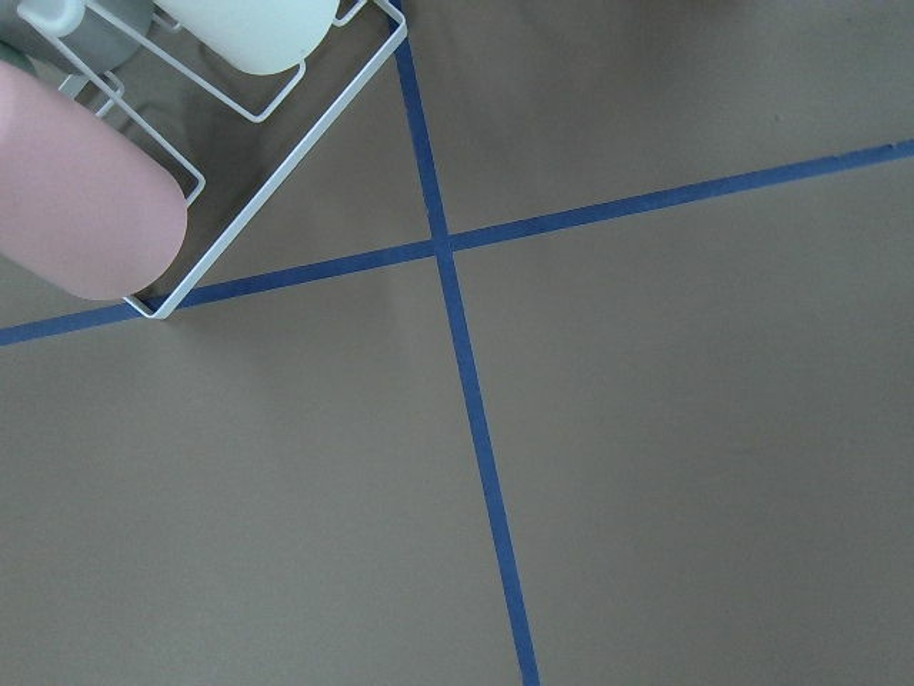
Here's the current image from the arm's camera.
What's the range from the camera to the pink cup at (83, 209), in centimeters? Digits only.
27.7
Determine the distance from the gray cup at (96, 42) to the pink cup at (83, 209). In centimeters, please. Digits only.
7.8
